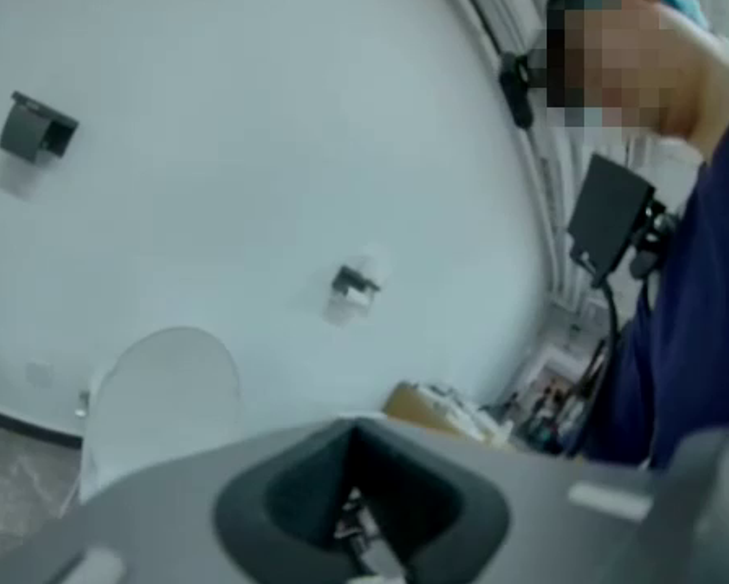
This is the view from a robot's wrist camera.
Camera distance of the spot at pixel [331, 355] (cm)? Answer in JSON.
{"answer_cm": 108.3}

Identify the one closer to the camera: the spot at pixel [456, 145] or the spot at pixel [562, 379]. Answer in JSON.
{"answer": "spot at pixel [456, 145]"}

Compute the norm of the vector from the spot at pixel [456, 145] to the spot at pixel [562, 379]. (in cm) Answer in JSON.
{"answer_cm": 545.5}

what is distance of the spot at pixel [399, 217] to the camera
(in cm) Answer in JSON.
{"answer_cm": 102.8}

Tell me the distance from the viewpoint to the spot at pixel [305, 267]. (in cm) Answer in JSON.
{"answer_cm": 84.8}

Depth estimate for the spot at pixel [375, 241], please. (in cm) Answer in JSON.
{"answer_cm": 99.7}

